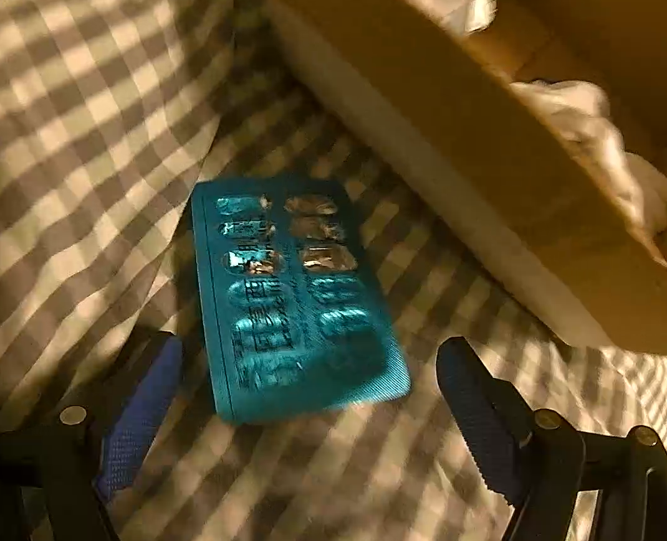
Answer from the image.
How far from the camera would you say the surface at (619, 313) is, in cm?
10

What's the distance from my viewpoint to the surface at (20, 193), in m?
0.08

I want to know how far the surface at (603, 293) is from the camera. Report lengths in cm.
10

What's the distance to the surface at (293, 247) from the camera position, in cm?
14

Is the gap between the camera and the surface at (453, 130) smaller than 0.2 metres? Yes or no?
Yes

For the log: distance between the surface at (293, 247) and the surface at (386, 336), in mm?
45

